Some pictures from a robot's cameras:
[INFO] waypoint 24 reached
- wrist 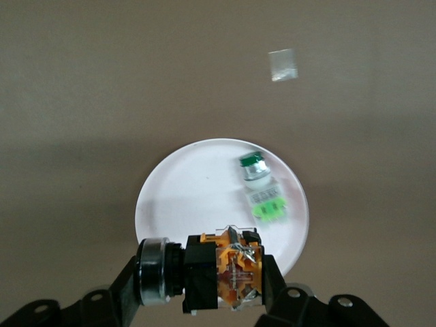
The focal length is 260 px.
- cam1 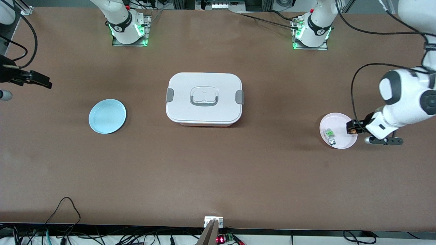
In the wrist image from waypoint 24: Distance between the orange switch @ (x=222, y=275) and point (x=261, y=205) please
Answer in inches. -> About 5.3 inches
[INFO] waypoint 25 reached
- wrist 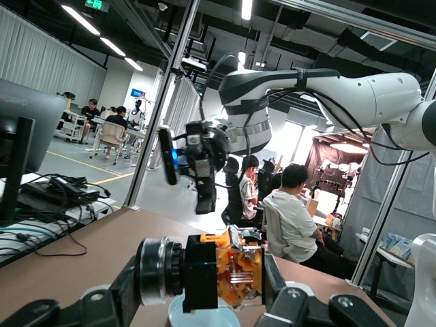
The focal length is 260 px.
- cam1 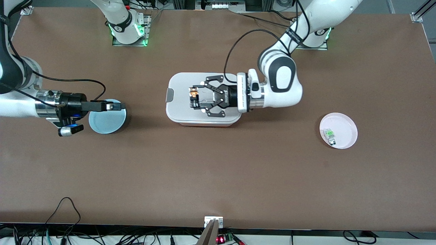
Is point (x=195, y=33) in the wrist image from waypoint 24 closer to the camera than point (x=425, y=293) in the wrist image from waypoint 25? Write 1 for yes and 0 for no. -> 1
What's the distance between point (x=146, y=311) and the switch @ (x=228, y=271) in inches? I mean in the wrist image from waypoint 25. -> About 23.9 inches
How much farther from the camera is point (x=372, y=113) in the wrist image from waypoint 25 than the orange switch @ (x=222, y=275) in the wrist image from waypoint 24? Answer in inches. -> 14.2 inches
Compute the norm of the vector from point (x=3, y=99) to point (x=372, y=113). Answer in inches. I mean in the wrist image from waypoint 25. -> About 38.1 inches
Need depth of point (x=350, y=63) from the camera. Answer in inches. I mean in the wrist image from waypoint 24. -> About 10.6 inches
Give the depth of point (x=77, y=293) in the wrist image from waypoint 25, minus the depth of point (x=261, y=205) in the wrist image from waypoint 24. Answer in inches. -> 13.9 inches
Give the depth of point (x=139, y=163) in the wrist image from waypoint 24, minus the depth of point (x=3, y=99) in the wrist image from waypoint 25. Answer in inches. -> -19.0 inches
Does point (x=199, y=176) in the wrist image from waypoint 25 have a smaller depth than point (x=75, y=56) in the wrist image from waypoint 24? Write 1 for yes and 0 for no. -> 0
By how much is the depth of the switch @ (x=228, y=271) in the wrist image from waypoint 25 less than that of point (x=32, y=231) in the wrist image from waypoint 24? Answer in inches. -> 6.2 inches
